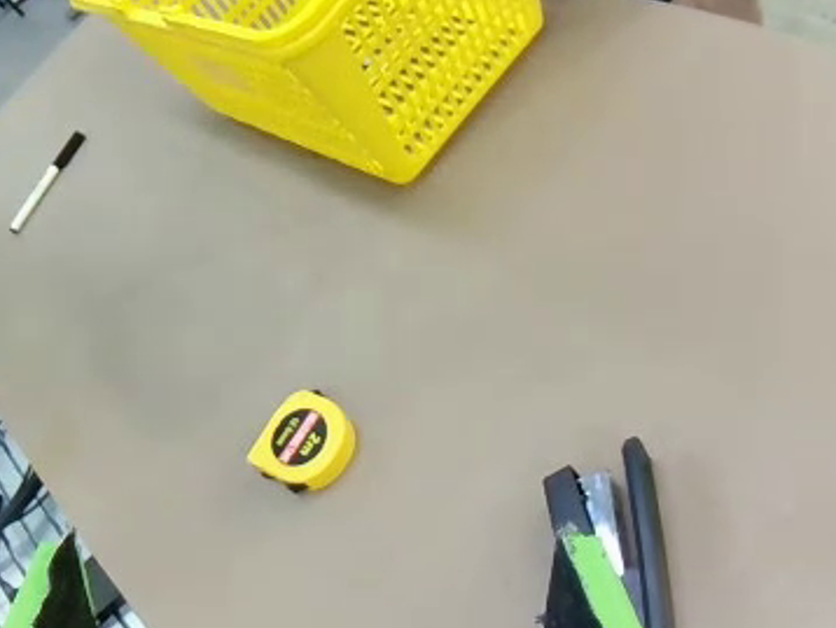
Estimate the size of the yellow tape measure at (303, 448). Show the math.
Physical size ≈ 5.6 cm
Opposite edges: (282, 481), (333, 405)
Size in pixels = √((333 - 282)² + (481 - 405)²) = 92 px
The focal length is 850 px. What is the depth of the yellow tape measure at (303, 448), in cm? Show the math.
Depth = focal length × physical size / size in pixels = 850 × 5.6 / 92 = 51.7 cm
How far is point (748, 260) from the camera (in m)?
0.45
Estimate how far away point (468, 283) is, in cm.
55.1
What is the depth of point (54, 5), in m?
3.86
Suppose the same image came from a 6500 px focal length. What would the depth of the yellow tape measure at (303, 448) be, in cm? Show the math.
Depth = focal length × physical size / size in pixels = 6500 × 5.6 / 92 = 395.7 cm
